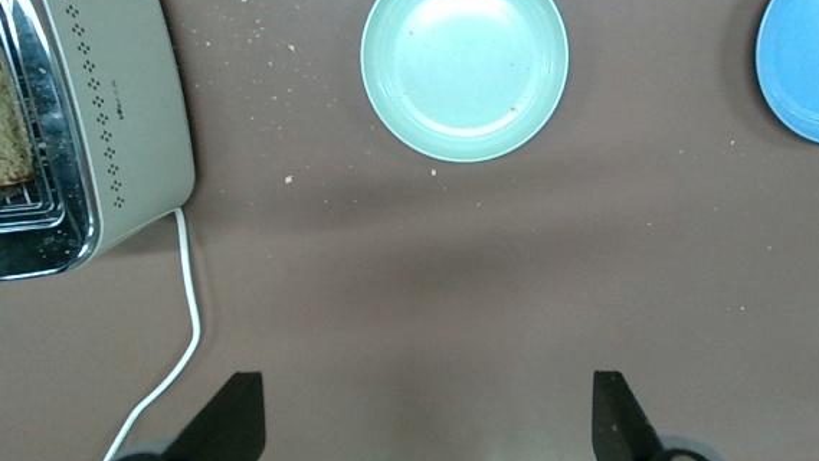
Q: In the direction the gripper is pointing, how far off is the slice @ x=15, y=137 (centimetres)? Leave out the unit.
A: 23.1
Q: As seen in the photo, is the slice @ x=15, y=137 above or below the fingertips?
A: above
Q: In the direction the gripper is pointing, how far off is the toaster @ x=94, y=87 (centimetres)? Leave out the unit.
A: 25.7
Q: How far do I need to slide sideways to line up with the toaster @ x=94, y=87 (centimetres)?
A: left 26.6
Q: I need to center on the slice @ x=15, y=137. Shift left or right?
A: left
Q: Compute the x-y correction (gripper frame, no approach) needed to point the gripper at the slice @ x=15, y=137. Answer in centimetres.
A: left 30.7, then up 6.6
